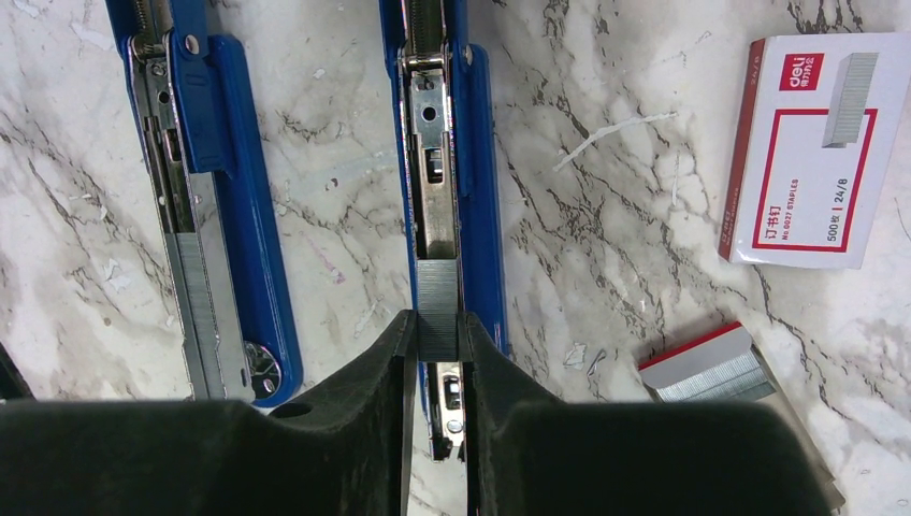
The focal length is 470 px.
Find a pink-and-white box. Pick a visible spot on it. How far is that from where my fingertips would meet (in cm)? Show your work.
Where the fingertips would meet: pixel (441, 320), depth ≈ 14.9 cm
Pink-and-white box: pixel (826, 80), depth ≈ 13.2 cm
Forward = object depth − fingertip depth = 13.2 − 14.9 = -1.7 cm
Right of the fingertips ≈ 11.1 cm
Down from the fingertips ≈ -7.1 cm
Straight-line distance = √(forward² + right² + down²) = √((-1.7)² + 11.1² + (-7.1)²) = 13.3 cm
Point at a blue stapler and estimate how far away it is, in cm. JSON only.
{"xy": [188, 77], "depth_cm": 15.3}
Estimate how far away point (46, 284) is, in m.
0.221
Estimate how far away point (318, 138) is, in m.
0.176
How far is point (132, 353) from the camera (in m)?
0.223
